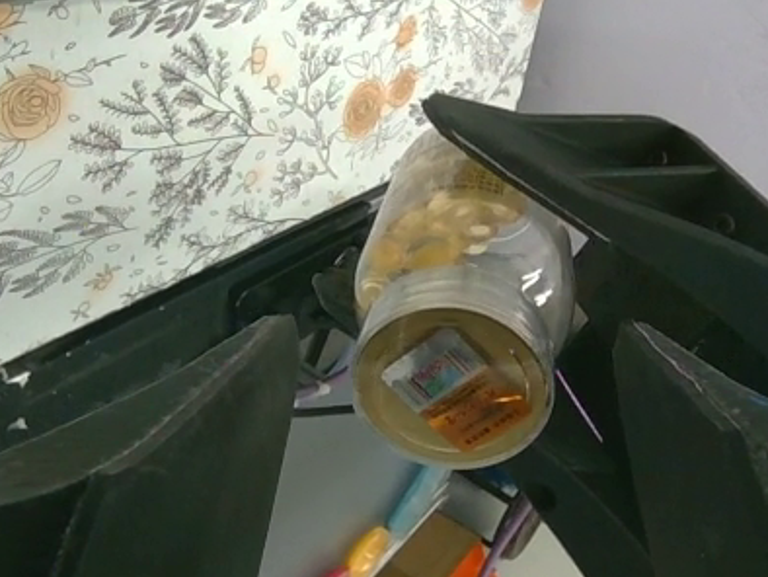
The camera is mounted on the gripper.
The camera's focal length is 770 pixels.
Along its longest axis, how long is the bottle near column 466, row 262? Measure in millimeters. Say it as you would aloud.
sixty-six millimetres
How far should the jaws open to grab the bottle near column 466, row 262? Measure in millimeters. Say it as you would aloud.
forty-seven millimetres
Check which of the floral table cover near column 63, row 154 and the bottle near column 466, row 262 is farther from the camera.
the floral table cover
